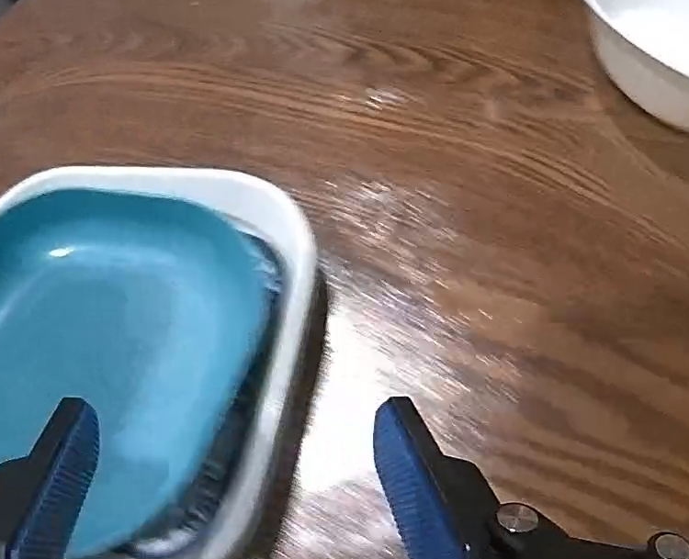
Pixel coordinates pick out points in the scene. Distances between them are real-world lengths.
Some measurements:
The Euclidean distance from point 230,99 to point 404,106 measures 8 centimeters.
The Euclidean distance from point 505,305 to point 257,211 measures 9 centimeters.
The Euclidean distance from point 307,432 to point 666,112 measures 20 centimeters.
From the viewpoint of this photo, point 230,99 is 26 centimeters away.
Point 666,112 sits 21 centimeters from the camera.
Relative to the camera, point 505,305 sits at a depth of 19 centimeters.
